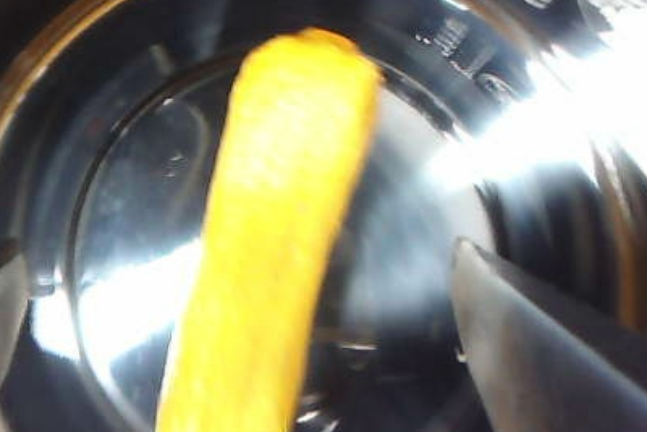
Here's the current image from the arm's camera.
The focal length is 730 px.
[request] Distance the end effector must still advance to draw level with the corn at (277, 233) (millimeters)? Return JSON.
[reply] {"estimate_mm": 47}
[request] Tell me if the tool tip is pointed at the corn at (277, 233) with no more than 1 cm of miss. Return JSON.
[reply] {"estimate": false}
